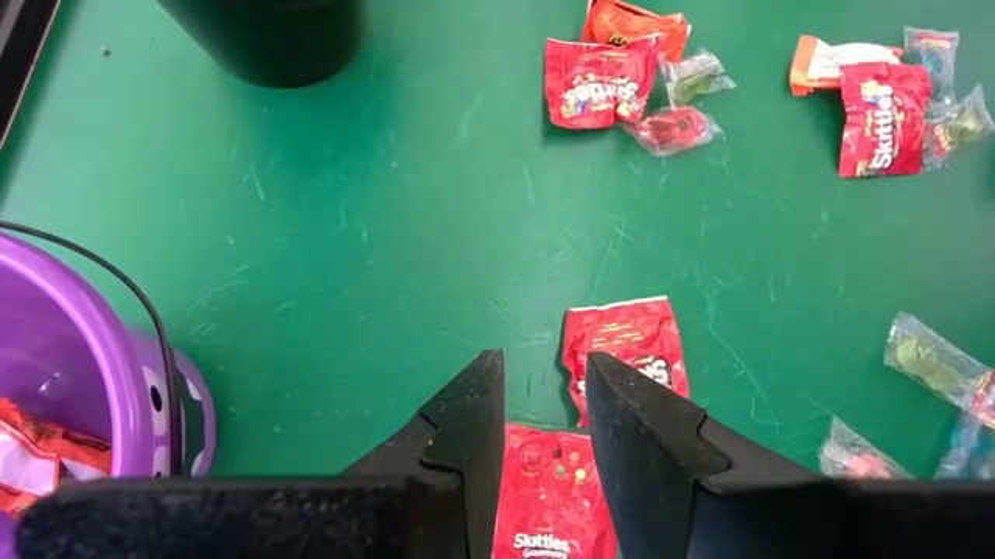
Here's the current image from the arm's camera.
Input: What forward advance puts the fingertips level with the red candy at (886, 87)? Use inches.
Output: Approximately 11.1 inches.
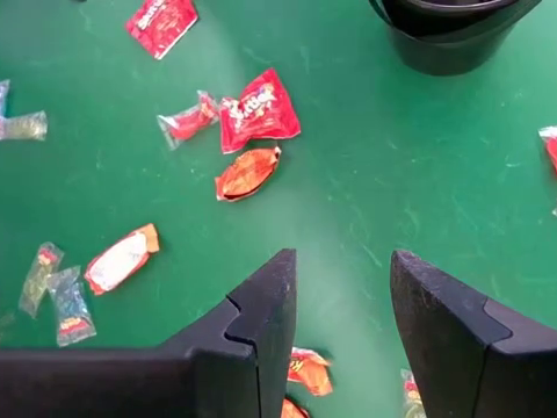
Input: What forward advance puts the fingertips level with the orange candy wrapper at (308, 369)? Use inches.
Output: Approximately 5.9 inches.
